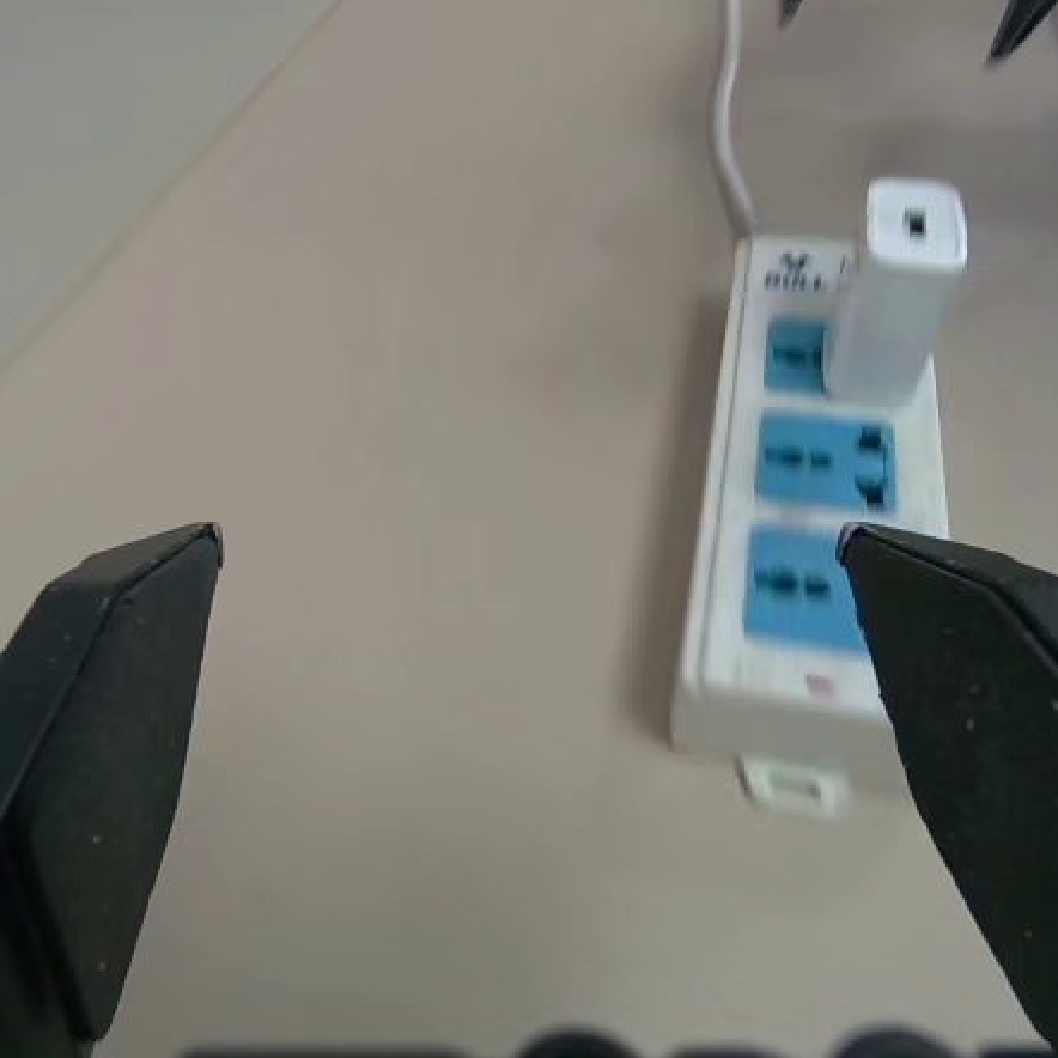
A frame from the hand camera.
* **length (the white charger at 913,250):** 0.057 meters
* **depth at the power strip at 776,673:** 0.206 meters
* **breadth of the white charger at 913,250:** 0.023 meters
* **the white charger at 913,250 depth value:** 0.221 meters
